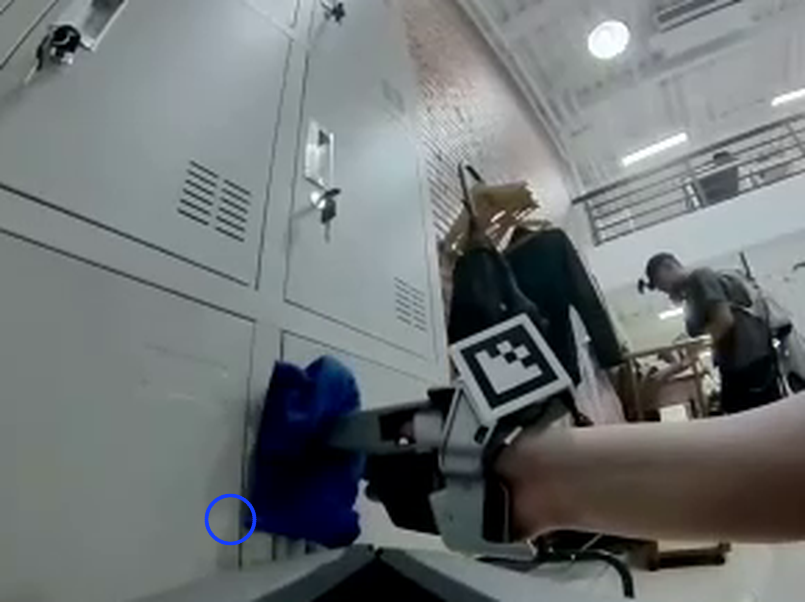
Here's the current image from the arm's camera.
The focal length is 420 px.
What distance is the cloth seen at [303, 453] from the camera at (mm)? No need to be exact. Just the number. 313
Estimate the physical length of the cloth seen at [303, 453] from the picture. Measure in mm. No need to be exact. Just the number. 141
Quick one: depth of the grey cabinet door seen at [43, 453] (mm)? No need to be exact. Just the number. 204
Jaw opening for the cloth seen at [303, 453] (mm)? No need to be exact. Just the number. 82
